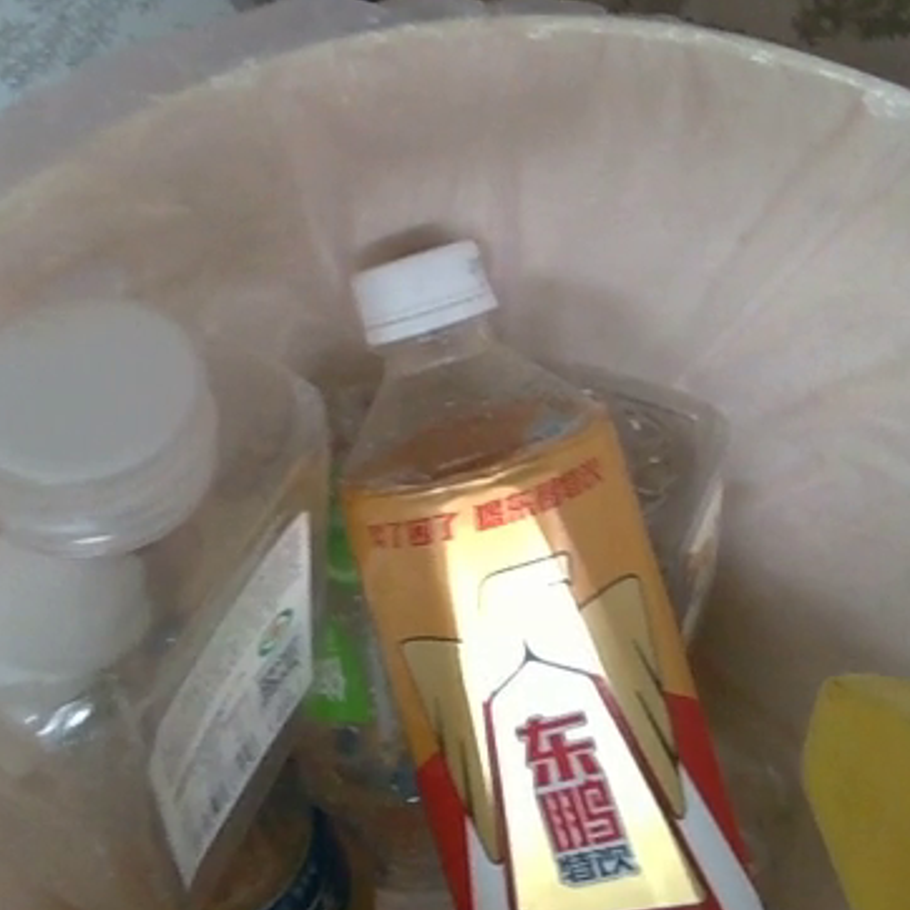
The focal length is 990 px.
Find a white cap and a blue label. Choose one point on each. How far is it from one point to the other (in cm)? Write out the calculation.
White cap: pixel (408, 297), depth ≈ 21.4 cm
Blue label: pixel (307, 908), depth ≈ 29.6 cm
Difference in the image plane ≈ 18.2 cm
Depth difference = 29.6 - 21.4 = 8.2 cm
Total distance = √(difference in the image plane² + depth difference²) = √(18.2² + 8.2²) = 20.0 cm
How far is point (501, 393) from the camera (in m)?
0.215
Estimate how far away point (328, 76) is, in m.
0.158
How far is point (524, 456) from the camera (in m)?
0.198
